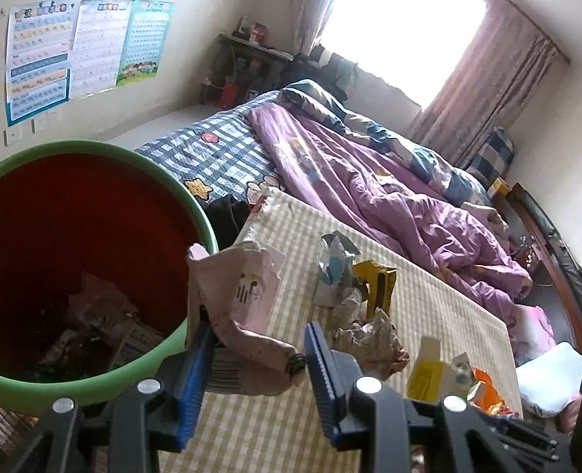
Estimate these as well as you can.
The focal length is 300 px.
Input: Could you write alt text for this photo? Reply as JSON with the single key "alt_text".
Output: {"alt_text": "A black gripper holds a crumpled pale pink wrapper beside a large round container, with more wrappers on a striped mat and a bed by a bright window behind."}
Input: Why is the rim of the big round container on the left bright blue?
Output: The rim is green, not blue.
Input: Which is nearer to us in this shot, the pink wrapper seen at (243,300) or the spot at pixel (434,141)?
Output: pink wrapper seen at (243,300)
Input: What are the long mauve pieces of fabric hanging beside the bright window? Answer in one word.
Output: Curtains
